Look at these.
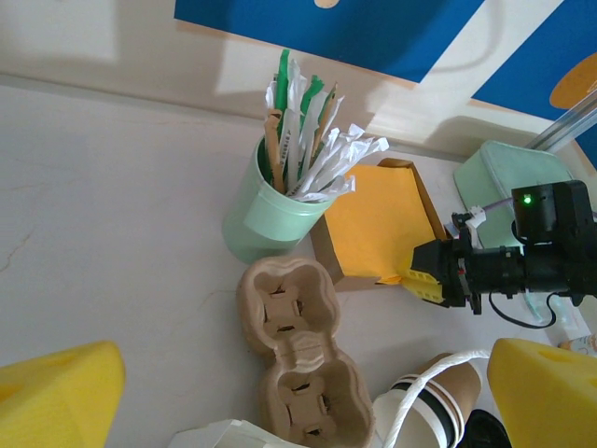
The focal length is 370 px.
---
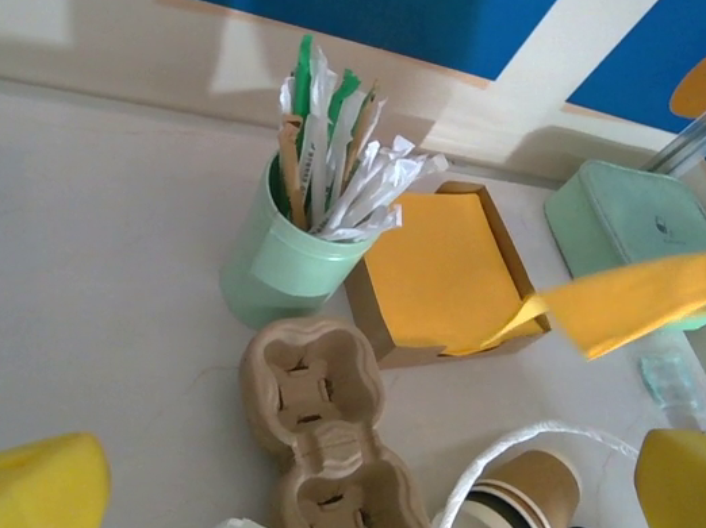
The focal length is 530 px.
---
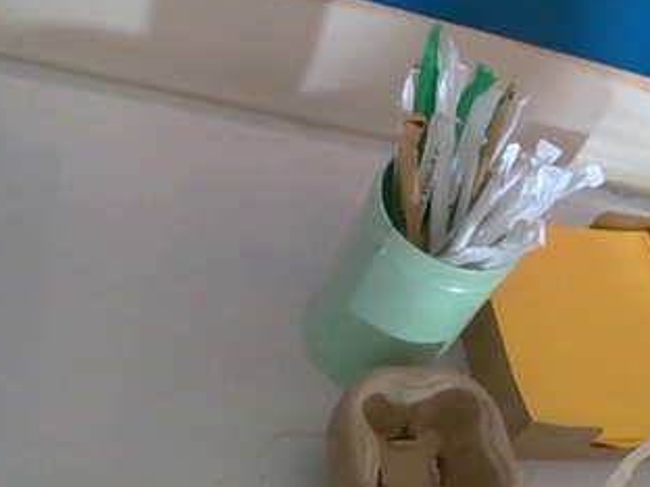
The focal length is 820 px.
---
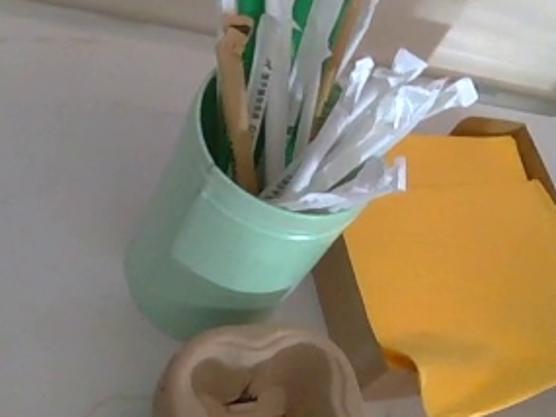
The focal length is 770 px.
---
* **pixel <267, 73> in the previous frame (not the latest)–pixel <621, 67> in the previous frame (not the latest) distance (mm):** 332
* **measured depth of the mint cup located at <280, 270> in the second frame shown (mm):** 426
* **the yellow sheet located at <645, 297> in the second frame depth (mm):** 324
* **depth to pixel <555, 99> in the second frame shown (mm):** 729
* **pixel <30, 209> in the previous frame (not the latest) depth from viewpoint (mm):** 608
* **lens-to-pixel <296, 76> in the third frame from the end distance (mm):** 381
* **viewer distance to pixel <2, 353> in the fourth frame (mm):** 437
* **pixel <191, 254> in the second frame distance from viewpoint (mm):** 519
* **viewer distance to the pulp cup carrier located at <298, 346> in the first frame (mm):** 372
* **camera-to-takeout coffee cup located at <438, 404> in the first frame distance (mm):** 389
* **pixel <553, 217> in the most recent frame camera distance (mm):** 604
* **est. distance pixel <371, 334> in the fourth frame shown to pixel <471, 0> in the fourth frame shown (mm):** 353
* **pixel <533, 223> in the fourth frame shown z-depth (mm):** 595
